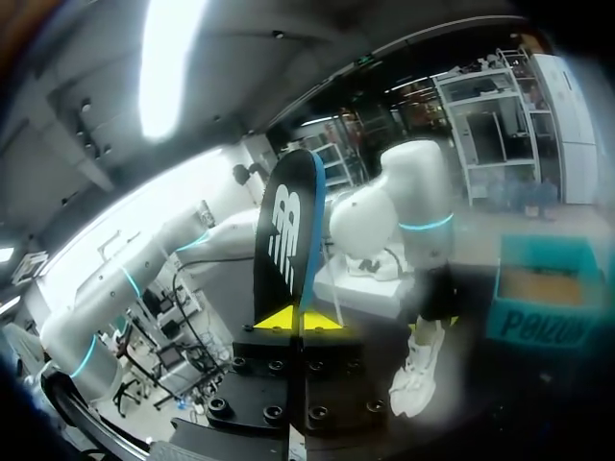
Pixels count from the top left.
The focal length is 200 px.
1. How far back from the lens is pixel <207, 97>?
Estimated at 283 centimeters.
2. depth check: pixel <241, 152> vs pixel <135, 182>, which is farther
Pixel <241, 152> sits farther back.
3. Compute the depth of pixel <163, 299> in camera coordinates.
Close to 266 centimeters.
